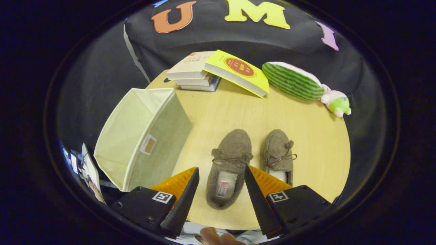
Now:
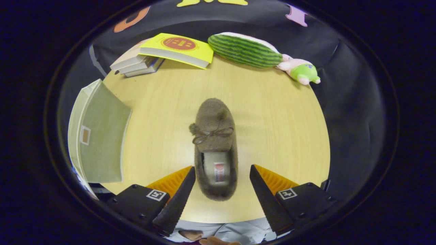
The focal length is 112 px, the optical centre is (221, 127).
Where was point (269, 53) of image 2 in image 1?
[316, 88]
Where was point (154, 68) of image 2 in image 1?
[213, 88]
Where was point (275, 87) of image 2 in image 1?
[317, 119]
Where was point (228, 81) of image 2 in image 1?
[282, 112]
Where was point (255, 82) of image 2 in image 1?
[303, 115]
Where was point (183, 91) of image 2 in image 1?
[245, 116]
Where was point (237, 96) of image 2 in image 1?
[290, 127]
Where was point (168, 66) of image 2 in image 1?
[226, 88]
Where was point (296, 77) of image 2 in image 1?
[333, 110]
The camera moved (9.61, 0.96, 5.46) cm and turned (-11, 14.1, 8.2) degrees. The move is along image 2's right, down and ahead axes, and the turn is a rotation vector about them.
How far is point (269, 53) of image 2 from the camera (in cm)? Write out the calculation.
In image 1: (316, 88)
Lens distortion: too large to triangulate
Depth ≈ 27.9 cm
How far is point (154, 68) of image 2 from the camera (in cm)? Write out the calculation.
In image 1: (213, 88)
Lens distortion: too large to triangulate
Depth ≈ 31.5 cm
